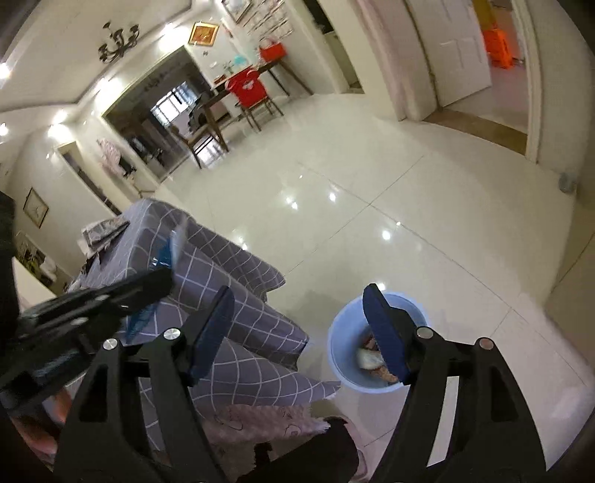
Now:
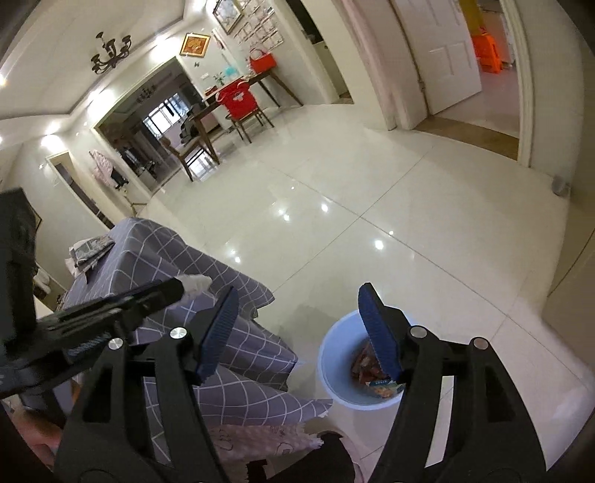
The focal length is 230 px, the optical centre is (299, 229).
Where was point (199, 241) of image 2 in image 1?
[209, 226]
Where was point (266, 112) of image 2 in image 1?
[275, 100]
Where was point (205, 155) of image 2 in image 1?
[213, 143]
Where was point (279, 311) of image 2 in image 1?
[288, 296]
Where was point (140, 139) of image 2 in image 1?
[148, 127]
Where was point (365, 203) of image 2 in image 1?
[374, 191]
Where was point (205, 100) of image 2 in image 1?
[214, 89]
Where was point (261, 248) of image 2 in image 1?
[271, 234]
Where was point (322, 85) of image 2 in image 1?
[332, 75]
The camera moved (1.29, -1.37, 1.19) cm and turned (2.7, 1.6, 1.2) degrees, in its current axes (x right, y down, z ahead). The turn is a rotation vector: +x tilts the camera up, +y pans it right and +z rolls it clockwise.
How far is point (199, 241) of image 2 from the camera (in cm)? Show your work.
Same point in image 1: (209, 226)
Lens distortion: too large to triangulate
Depth ≈ 164.3 cm
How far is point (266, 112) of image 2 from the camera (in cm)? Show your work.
Same point in image 1: (275, 100)
Lens distortion: too large to triangulate
Depth ≈ 363.4 cm
